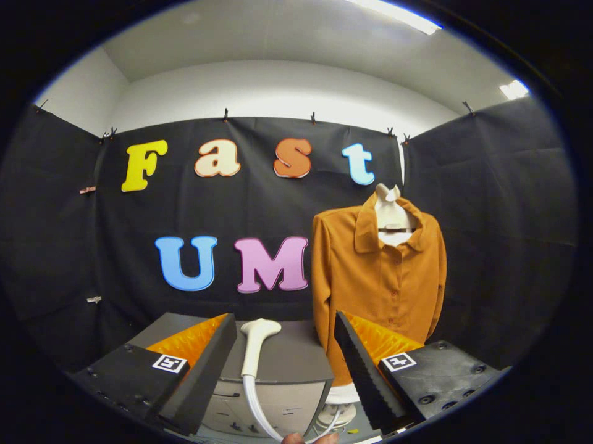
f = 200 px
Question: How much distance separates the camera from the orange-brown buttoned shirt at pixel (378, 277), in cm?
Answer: Its depth is about 47.4 cm.

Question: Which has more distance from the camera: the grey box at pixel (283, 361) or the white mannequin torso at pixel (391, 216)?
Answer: Looks like the white mannequin torso.

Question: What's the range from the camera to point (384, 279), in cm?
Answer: Close to 47.4 cm.

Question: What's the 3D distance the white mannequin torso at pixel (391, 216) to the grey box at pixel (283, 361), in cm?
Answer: I'd say 50.6 cm.

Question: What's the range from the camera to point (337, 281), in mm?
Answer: 457 mm from the camera.

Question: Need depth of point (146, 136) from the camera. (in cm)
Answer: Approximately 79.1 cm.

